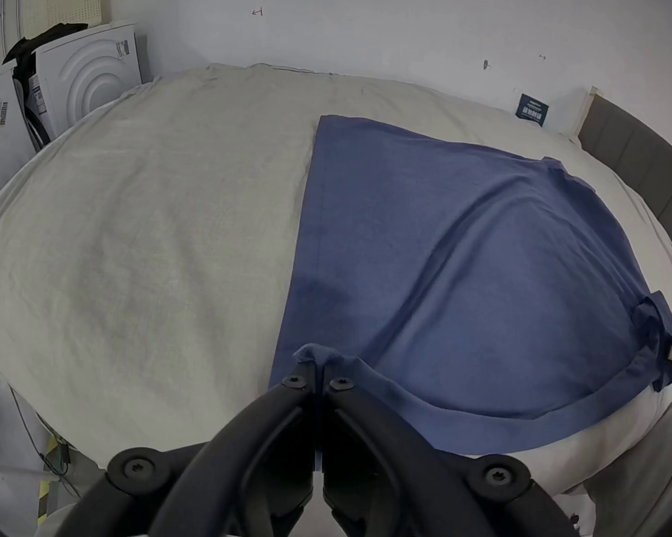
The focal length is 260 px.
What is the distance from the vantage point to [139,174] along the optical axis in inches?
10.82

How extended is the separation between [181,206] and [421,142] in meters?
0.36

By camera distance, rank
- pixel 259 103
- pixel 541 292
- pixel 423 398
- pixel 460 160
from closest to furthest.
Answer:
pixel 423 398
pixel 541 292
pixel 460 160
pixel 259 103

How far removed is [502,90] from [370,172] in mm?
1100

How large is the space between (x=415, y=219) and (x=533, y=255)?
0.526ft

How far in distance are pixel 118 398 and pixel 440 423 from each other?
0.22 meters

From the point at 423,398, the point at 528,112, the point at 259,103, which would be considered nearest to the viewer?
the point at 423,398

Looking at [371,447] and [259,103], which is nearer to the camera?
[371,447]

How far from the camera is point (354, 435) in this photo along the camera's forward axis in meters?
0.07

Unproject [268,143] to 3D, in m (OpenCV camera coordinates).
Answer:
(-0.098, -0.182, 0.340)

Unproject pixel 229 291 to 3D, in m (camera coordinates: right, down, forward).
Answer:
(-0.082, 0.019, 0.191)

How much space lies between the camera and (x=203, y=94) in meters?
0.50

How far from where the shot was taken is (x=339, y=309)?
0.624ft

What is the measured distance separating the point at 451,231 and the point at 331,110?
1.172ft

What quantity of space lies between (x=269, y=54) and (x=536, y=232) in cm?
117.1

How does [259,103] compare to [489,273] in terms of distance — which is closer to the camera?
[489,273]

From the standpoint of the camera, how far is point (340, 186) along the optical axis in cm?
28.3

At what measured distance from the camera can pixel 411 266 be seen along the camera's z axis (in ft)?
0.72

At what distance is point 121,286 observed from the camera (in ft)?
0.58

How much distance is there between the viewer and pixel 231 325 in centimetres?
17.5

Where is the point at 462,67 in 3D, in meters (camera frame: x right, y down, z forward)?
(0.550, -0.834, 0.786)

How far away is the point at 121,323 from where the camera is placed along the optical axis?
0.16 meters

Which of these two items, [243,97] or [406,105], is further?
[406,105]
